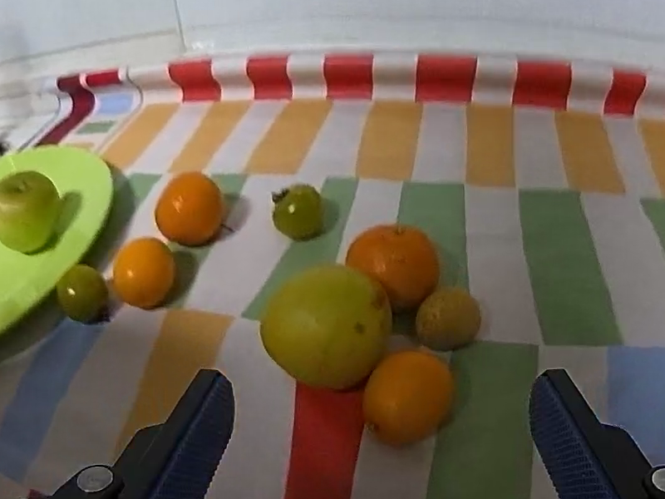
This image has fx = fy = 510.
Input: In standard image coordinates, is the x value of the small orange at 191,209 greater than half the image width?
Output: no
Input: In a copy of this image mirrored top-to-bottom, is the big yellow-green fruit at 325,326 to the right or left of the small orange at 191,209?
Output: right
